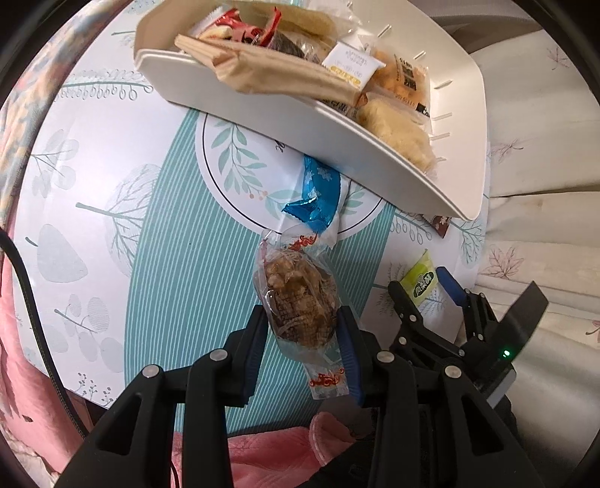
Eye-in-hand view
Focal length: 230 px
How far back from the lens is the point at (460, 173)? Maybe 184 millimeters.
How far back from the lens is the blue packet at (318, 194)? Maybe 175 millimeters.
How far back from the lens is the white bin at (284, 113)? Maybe 128 millimeters.
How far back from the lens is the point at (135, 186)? Maybe 157 millimeters.
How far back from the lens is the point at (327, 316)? Maybe 105 millimeters.
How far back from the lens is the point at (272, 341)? Maybe 211 millimeters.
